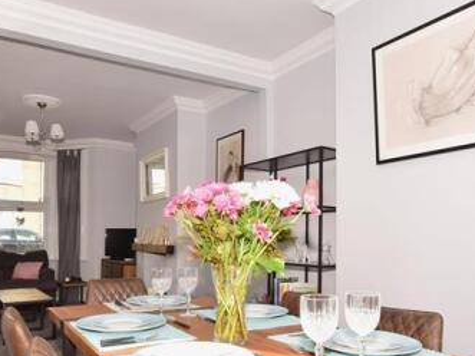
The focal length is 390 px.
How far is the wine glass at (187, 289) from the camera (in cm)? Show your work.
Edges: (188, 265), (188, 310)
Actual span ~ 19.8 cm
Span in the image = 310 - 265 = 45 px
Distance = focal length * actual span / span in the image = 390 * 19.8 / 45 = 171.6 cm
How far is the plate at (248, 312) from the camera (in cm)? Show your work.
Edges: (199, 313), (288, 310)
Actual span ~ 38.2 cm
Span in the image = sqrt((288 - 199)**2 + (313 - 310)**2) = 89 px
Distance = focal length * actual span / span in the image = 390 * 38.2 / 89 = 167.4 cm
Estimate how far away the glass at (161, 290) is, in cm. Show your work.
Edges: (166, 266), (159, 309)
Actual span ~ 18.5 cm
Span in the image = sqrt((166 - 159)**2 + (309 - 266)**2) = 44 px
Distance = focal length * actual span / span in the image = 390 * 18.5 / 44 = 164.0 cm
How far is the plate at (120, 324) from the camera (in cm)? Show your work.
Edges: (75, 324), (166, 320)
Actual span ~ 32.5 cm
Span in the image = sqrt((166 - 75)**2 + (324 - 320)**2) = 91 px
Distance = focal length * actual span / span in the image = 390 * 32.5 / 91 = 139.3 cm
